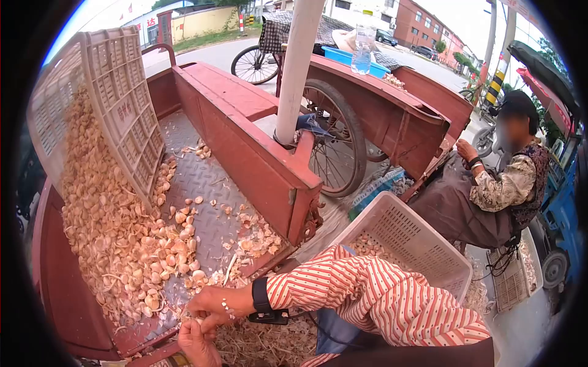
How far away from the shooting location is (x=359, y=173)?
0.723 metres

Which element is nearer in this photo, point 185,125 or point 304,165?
point 304,165

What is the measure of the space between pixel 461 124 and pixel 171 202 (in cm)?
146.4

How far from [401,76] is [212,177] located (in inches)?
52.07

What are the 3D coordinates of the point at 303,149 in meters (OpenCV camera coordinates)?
(-0.003, -0.060, 0.285)

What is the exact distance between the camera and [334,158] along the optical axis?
2.915ft

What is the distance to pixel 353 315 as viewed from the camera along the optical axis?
0.860 ft

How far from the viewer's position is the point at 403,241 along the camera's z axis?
29.94 inches

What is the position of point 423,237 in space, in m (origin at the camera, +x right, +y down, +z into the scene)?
(0.489, 0.204, 0.653)

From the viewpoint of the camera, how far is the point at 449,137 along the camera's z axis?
2.824ft

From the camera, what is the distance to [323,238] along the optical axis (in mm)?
903

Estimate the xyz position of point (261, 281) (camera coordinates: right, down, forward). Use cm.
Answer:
(-7.5, 15.6, 28.3)

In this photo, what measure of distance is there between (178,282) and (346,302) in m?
0.392

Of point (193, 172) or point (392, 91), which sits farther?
point (193, 172)

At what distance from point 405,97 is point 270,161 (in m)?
0.434

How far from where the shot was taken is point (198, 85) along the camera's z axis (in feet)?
1.347

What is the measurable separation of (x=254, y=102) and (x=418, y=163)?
551mm

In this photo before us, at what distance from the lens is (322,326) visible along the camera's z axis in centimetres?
33.9

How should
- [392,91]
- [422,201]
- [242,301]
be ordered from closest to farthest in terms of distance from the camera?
[242,301]
[392,91]
[422,201]

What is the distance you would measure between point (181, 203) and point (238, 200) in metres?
0.189

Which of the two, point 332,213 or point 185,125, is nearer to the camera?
point 185,125

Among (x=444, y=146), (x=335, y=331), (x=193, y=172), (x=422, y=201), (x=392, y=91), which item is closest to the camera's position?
(x=335, y=331)

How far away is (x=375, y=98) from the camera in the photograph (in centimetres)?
61.3
